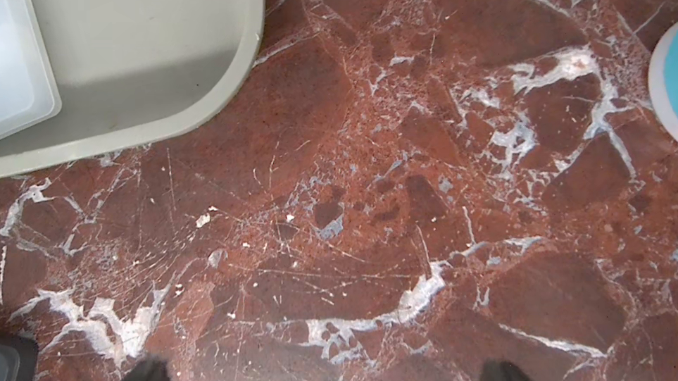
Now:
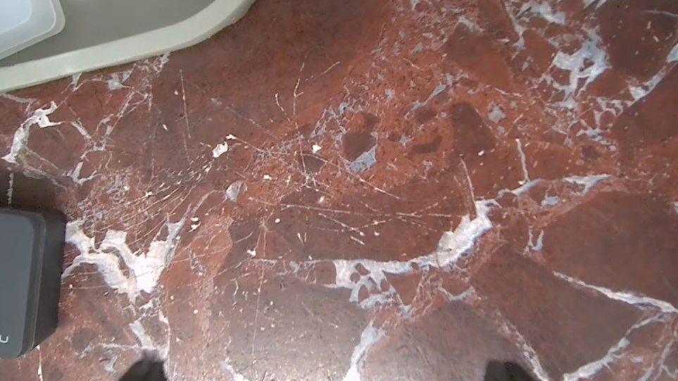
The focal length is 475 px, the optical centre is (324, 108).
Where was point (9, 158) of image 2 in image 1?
[3, 231]
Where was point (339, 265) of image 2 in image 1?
[311, 325]
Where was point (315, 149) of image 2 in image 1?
[289, 218]
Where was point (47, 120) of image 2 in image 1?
[41, 195]
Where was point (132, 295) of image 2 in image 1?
[117, 360]
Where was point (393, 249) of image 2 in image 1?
[359, 308]
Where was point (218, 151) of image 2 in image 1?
[201, 222]
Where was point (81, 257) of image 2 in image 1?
[70, 325]
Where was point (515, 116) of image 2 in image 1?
[462, 186]
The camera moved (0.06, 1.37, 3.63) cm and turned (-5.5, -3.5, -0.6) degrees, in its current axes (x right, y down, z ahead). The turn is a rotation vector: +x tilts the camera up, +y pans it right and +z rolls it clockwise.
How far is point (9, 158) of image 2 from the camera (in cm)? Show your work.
Same point in image 1: (3, 231)
Lens distortion: small, but non-square pixels can throw off triangulation
Depth by eye ≈ 27.2 cm
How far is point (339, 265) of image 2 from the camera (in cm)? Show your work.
Same point in image 1: (311, 325)
Lens distortion: small, but non-square pixels can throw off triangulation
Depth by eye ≈ 24.7 cm
